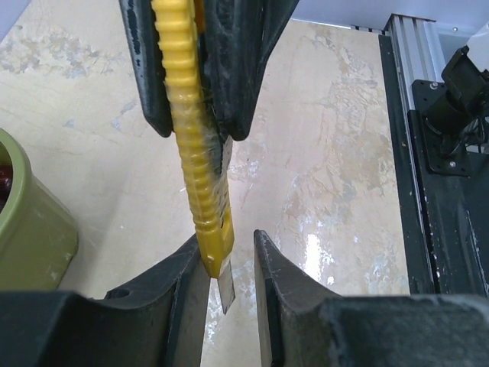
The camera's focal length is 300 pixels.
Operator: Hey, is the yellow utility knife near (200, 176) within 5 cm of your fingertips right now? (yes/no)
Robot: No
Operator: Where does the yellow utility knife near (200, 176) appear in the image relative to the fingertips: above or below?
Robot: Above
